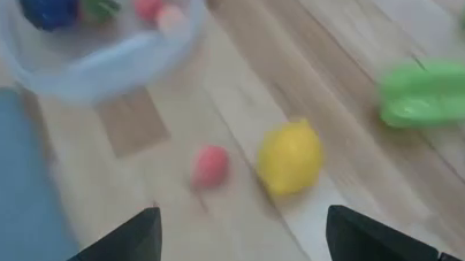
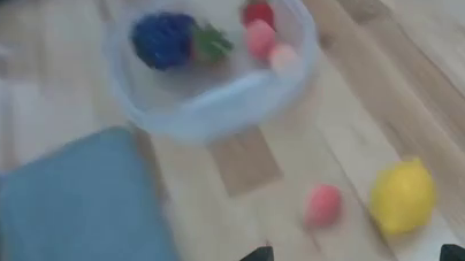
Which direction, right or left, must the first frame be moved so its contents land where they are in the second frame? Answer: right
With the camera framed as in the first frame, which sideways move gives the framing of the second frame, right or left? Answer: left
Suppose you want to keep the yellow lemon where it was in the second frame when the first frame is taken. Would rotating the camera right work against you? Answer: yes
